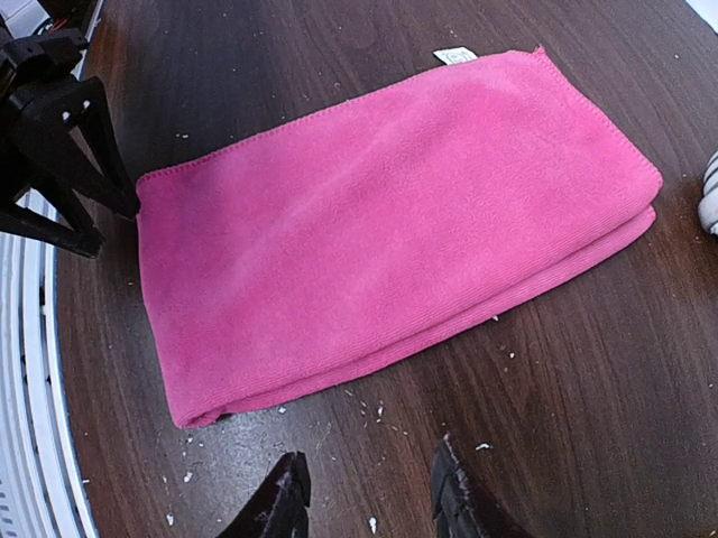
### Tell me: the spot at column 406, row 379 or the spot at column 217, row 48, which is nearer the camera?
The spot at column 406, row 379.

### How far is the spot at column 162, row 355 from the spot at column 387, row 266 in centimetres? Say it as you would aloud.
Thirteen centimetres.

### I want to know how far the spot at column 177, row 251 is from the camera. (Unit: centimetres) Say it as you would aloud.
Twenty centimetres.

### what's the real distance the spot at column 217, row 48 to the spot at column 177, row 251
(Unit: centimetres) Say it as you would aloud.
Nineteen centimetres.

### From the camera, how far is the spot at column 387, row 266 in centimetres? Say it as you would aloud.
Eighteen centimetres.

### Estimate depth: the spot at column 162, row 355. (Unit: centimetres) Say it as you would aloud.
Eighteen centimetres.

